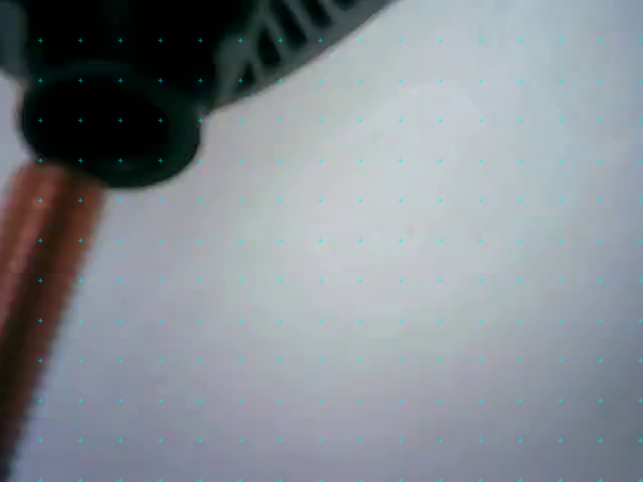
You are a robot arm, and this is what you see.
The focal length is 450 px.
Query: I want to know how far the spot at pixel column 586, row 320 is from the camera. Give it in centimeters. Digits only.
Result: 21
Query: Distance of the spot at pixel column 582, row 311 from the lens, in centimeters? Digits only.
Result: 21
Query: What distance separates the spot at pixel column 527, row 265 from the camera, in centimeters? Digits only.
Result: 22
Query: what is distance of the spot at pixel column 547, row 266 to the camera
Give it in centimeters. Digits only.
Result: 22
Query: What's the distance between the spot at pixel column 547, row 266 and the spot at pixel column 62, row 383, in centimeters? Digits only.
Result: 25
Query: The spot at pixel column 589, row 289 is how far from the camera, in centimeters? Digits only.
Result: 21
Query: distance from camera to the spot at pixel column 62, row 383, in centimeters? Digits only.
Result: 23
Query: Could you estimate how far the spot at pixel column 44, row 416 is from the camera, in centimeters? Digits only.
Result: 22
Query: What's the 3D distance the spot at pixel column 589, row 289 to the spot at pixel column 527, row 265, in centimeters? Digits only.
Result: 3
